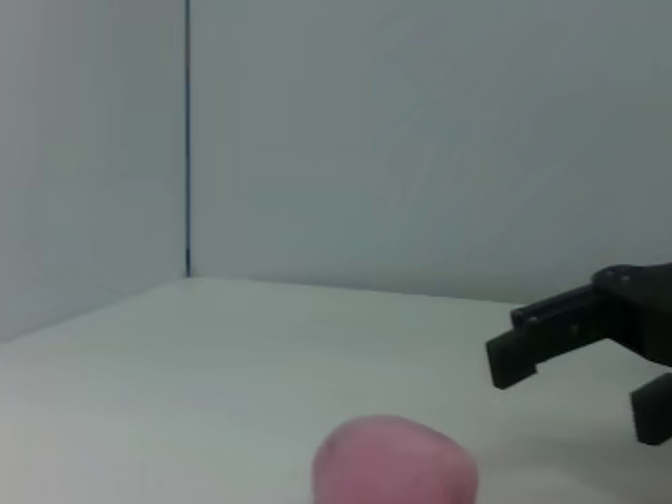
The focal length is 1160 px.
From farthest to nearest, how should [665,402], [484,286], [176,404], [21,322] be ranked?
[484,286]
[21,322]
[176,404]
[665,402]

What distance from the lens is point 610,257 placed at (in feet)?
2.52

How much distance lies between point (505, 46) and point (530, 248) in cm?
13.4

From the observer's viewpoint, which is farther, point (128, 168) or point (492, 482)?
point (128, 168)

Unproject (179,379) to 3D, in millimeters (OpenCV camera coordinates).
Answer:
(-82, 67, 607)

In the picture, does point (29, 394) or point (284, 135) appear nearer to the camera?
point (29, 394)

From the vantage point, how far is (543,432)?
21.10 inches

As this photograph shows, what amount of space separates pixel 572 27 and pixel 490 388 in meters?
0.27

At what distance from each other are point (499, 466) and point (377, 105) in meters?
0.36

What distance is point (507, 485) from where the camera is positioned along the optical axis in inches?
18.68

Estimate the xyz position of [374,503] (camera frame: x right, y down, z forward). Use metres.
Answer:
(0.012, 0.080, 0.373)

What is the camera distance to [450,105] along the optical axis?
0.78m

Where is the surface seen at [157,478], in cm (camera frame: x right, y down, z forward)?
(-7.4, 9.3, 47.4)

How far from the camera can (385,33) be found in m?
0.79

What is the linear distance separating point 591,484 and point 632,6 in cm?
36.7

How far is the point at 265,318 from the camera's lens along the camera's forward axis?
28.95 inches

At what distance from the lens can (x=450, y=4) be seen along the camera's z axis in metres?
0.77

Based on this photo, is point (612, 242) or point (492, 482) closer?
point (492, 482)

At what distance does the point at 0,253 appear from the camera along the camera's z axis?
66.0 cm

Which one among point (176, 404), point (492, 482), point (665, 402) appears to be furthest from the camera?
point (176, 404)

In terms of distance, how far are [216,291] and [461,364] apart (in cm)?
22.7

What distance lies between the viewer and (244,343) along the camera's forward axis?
67.9cm

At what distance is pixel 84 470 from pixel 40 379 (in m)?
0.13
